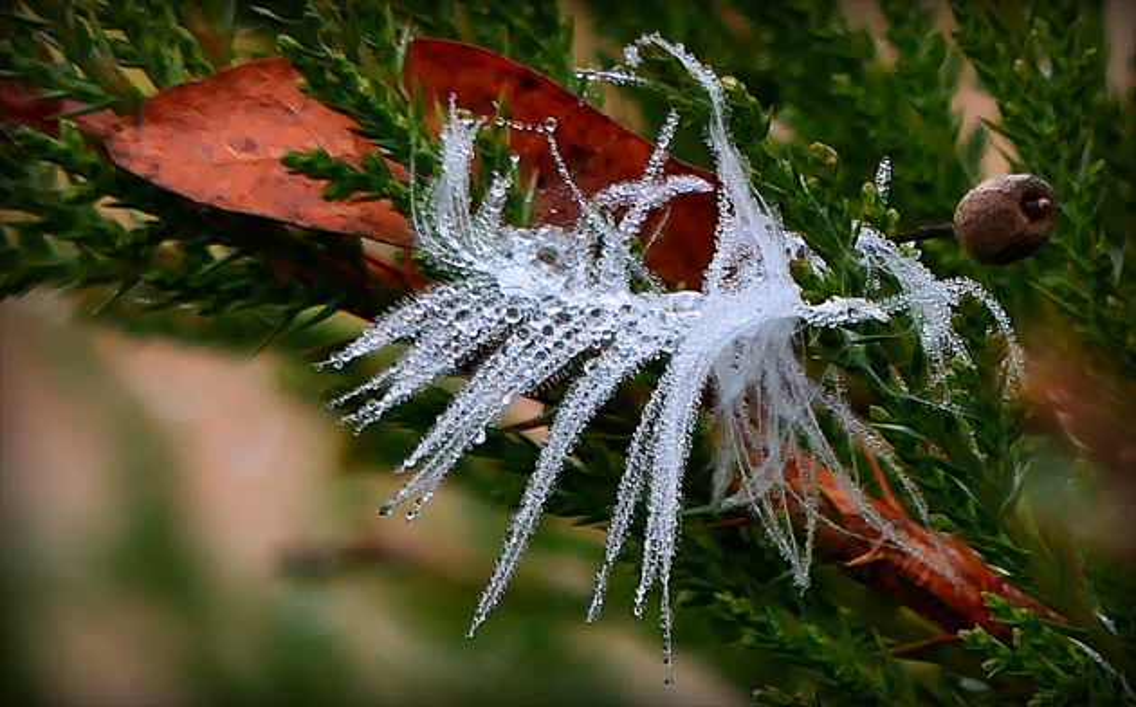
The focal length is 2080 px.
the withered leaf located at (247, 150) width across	1 cm
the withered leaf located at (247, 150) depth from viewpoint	15 cm
